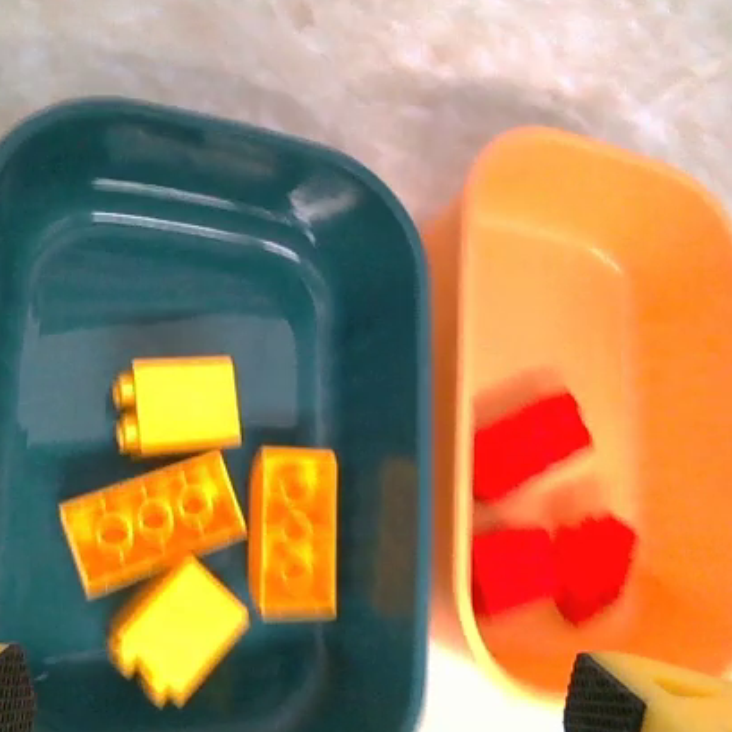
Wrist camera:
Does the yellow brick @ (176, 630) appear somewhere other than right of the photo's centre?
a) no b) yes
b
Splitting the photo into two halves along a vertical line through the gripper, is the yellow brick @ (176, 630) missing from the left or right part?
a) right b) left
a
